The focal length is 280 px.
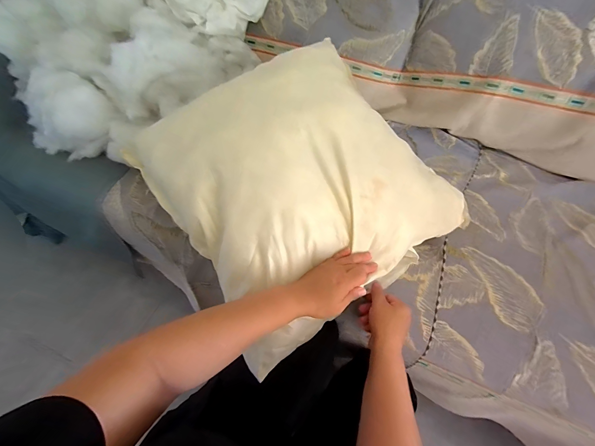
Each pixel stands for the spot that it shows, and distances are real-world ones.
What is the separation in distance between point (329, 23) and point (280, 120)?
0.501 meters

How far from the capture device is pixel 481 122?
729 mm

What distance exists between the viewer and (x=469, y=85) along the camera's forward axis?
2.306 ft

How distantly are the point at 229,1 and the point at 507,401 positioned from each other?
3.351 feet

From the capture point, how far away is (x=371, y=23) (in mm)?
737

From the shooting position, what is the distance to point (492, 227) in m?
0.634

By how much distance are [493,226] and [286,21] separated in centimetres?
75.7

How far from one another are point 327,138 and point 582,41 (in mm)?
639

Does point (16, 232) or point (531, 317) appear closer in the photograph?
point (531, 317)

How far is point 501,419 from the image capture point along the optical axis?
665 mm

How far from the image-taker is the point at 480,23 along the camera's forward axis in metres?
0.725

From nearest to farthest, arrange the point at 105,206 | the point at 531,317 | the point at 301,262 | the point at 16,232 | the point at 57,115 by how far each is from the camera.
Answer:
the point at 301,262
the point at 531,317
the point at 57,115
the point at 105,206
the point at 16,232

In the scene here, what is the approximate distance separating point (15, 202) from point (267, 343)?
1.046m

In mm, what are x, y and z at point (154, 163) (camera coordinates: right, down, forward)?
(-257, -107, 509)

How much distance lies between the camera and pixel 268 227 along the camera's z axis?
1.441 feet

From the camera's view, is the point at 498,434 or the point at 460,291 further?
the point at 498,434

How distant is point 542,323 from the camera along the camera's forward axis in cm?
51.9

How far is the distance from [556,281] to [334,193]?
19.53 inches

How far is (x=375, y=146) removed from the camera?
0.484 m

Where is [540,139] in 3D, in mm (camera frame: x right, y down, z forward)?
(603, -207, 702)

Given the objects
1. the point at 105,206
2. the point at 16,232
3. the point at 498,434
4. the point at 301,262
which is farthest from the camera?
the point at 16,232

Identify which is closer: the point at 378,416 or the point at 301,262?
the point at 378,416

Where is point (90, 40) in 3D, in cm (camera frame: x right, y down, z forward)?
(-48.8, -43.0, 66.5)
